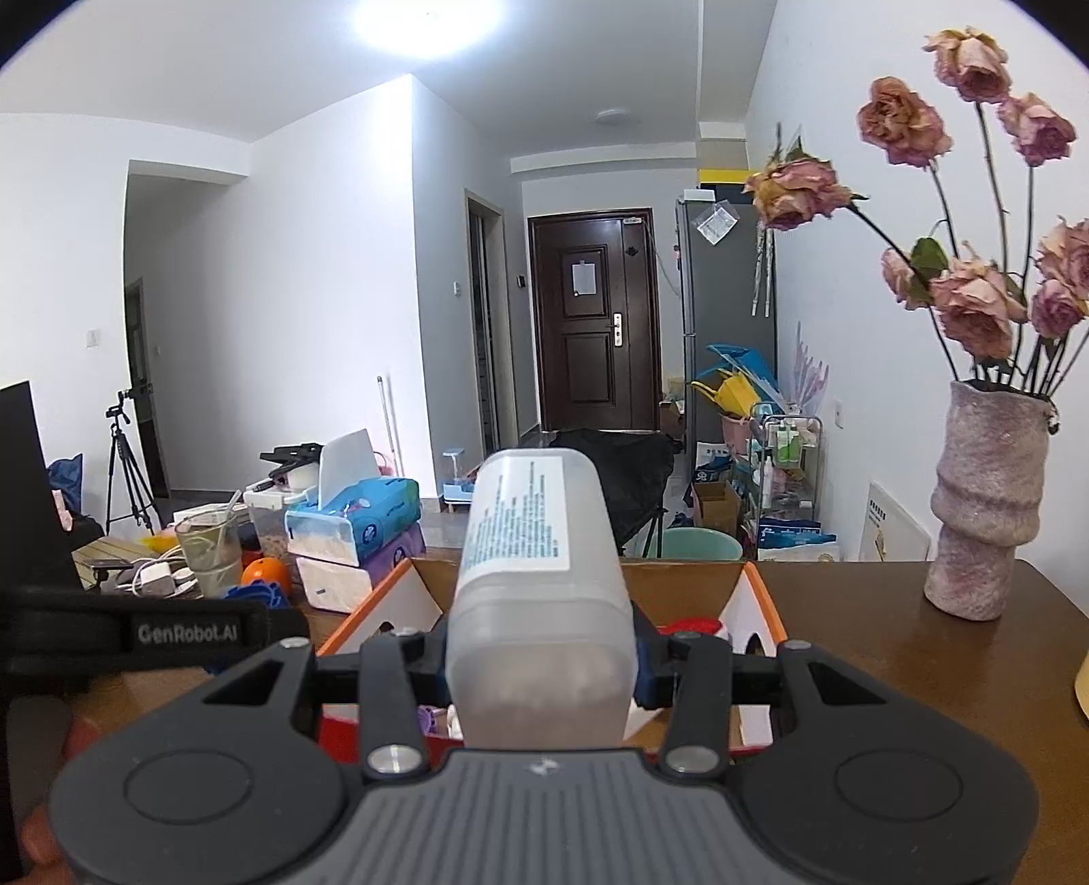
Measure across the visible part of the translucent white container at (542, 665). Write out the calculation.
Physical size ~ 3.6 cm
Edges: (454, 599), (629, 599)
Size in pixels = 629 - 454 = 175 px
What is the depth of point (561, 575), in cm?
10.2
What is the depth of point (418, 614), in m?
0.47
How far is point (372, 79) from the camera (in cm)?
214.6
